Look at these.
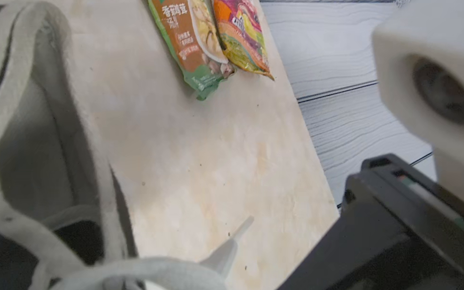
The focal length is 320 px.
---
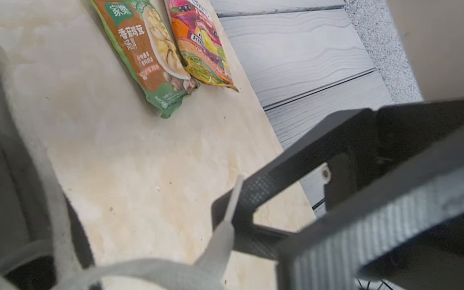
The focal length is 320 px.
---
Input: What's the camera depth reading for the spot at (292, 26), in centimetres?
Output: 66.3 centimeters
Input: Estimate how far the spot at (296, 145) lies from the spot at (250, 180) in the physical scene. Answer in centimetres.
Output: 2.2 centimeters
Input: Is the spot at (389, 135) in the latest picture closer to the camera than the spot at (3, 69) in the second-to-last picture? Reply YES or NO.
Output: NO
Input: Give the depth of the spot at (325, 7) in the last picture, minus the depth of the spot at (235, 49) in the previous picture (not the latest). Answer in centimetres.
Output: 24.1 centimeters
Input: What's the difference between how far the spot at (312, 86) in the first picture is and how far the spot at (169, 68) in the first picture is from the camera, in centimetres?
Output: 39.1 centimeters
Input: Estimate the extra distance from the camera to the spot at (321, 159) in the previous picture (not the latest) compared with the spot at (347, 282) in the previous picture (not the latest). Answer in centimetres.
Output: 60.4 centimeters
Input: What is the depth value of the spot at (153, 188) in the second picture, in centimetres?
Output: 27.3 centimeters
